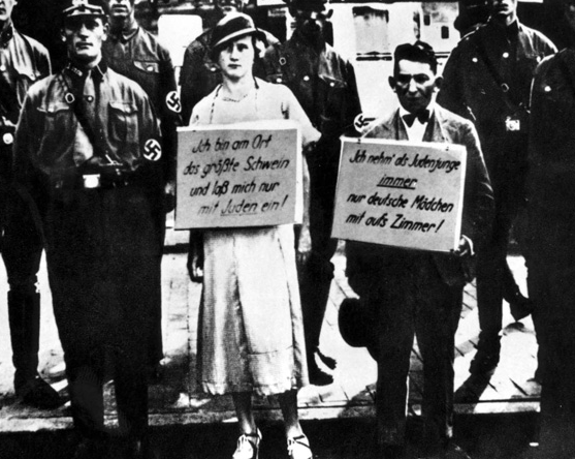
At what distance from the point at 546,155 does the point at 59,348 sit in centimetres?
290

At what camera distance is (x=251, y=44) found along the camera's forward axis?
438 cm

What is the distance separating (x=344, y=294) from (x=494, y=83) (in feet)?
4.72

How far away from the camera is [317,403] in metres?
4.47

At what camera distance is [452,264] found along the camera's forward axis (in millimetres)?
4360

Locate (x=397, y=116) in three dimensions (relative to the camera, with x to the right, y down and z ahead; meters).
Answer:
(0.59, -0.60, 4.40)

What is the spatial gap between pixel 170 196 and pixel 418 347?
1.56m

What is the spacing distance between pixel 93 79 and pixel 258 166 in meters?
0.99

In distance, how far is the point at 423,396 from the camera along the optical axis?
172 inches

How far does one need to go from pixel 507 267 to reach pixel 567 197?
0.50 m

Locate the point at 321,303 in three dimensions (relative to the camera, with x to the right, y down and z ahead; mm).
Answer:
(189, 409, 4549)

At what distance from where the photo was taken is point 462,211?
4392mm

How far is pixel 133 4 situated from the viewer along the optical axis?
445 cm

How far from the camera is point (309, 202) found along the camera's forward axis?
4.45 m

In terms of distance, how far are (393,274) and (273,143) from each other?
95 cm

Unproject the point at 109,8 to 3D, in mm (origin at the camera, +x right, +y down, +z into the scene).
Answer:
(-958, -1189, 4421)

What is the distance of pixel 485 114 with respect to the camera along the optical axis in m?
4.55

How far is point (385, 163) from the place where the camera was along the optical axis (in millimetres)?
4400
